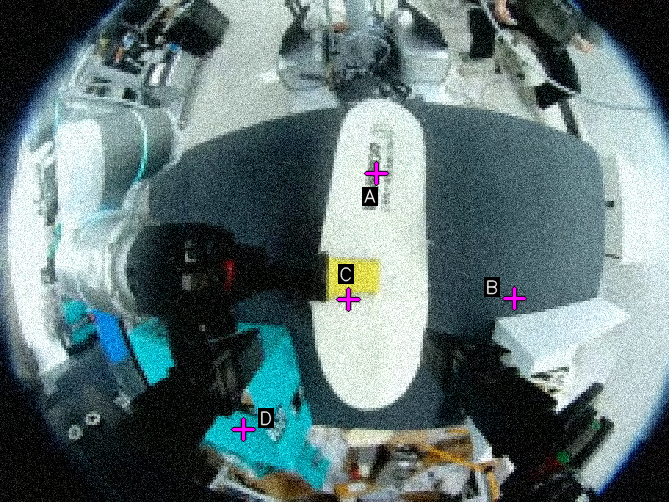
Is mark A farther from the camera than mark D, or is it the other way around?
Mark D is deeper.

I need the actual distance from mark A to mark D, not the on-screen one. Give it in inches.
roughly 23.5 inches

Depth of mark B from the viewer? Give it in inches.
Roughly 12.1 inches from the viewpoint.

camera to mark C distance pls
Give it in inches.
The depth is 5.8 inches.

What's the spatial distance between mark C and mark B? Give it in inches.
It's about 14.0 inches.

